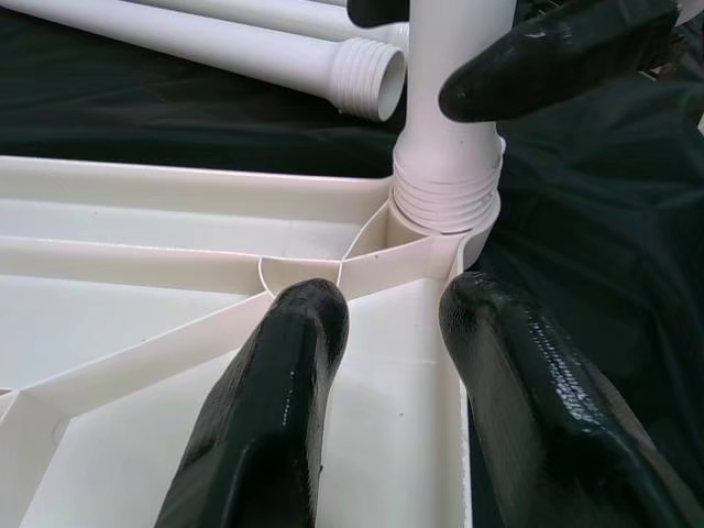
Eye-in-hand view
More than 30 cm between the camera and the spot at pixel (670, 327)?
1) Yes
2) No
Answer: 2
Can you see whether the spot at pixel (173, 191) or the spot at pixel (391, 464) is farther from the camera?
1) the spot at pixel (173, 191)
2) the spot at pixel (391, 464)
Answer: 1
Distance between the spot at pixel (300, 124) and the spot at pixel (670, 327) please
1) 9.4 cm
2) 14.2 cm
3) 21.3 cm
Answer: 3
